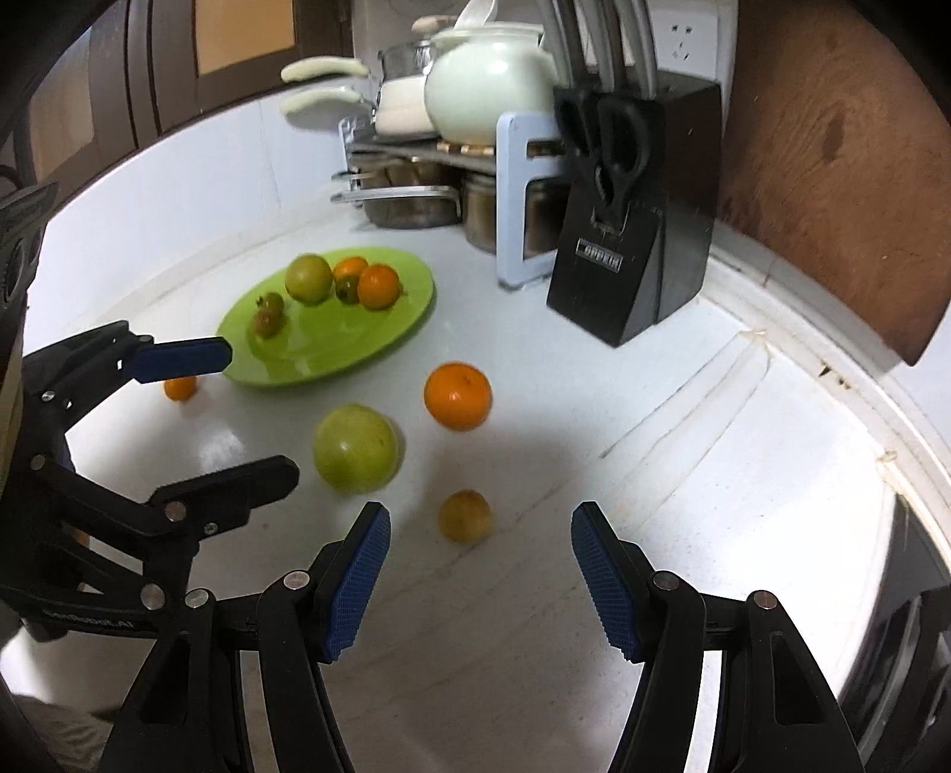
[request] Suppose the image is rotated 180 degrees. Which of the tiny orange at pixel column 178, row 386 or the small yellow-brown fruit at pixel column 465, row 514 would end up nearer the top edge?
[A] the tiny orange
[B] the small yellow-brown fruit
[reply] [B]
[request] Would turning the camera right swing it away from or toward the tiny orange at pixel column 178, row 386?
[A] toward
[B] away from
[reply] [B]
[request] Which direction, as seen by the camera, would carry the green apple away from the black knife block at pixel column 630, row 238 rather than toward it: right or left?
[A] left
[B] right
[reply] [A]
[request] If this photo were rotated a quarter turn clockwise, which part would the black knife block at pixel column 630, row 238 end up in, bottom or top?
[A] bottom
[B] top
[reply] [A]
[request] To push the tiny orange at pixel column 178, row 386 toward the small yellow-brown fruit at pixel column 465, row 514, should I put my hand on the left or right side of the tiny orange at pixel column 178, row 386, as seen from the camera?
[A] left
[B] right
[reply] [A]
